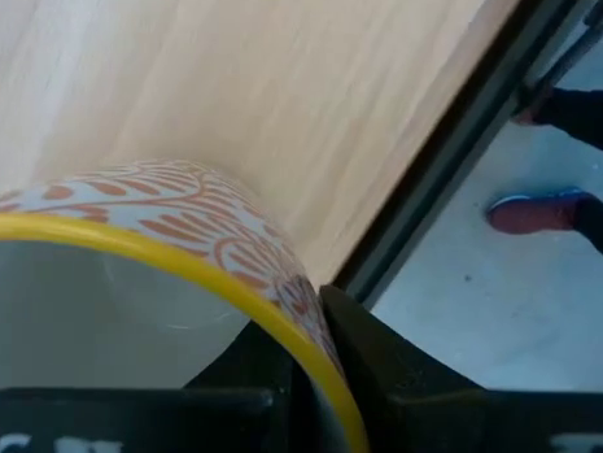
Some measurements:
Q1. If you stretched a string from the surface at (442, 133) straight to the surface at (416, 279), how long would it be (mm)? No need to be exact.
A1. 1013 millimeters

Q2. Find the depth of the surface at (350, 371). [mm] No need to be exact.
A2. 74 millimeters

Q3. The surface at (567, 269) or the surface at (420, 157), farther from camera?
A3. the surface at (567, 269)

